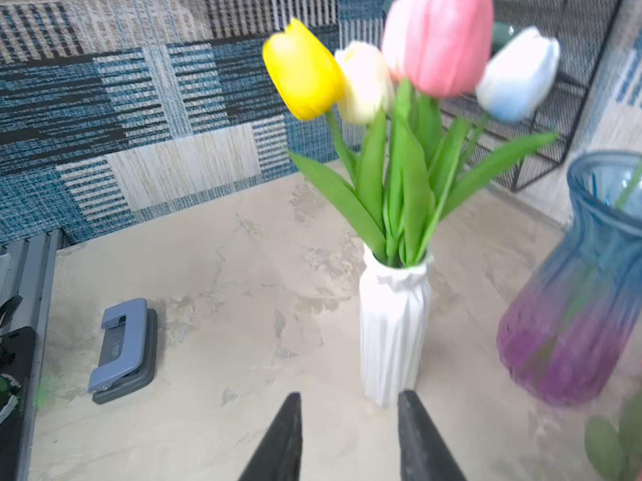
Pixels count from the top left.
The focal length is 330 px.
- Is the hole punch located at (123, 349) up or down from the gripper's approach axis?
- down
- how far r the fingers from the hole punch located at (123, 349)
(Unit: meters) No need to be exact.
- around 0.37 m
